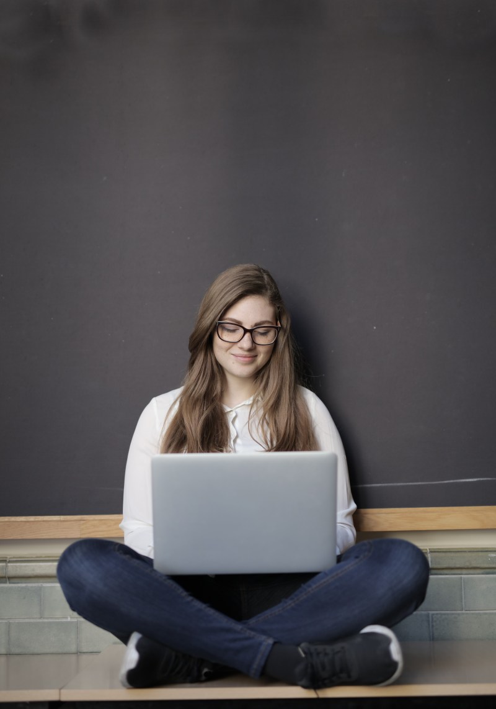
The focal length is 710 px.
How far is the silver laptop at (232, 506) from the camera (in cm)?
152.1
